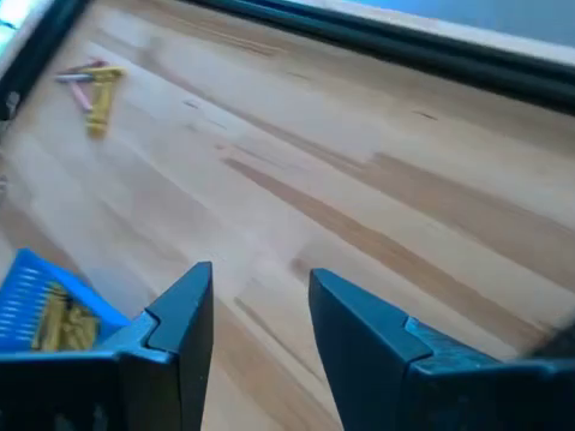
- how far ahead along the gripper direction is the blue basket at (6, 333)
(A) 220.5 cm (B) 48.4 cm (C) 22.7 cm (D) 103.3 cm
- C
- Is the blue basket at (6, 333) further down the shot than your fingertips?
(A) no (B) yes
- B
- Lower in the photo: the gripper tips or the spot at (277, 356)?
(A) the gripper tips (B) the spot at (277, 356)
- B
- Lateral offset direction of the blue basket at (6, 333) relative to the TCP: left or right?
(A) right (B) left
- B
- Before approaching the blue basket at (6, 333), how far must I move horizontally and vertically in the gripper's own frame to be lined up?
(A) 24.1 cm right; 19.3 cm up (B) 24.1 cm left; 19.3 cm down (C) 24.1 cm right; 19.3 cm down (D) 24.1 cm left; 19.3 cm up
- B
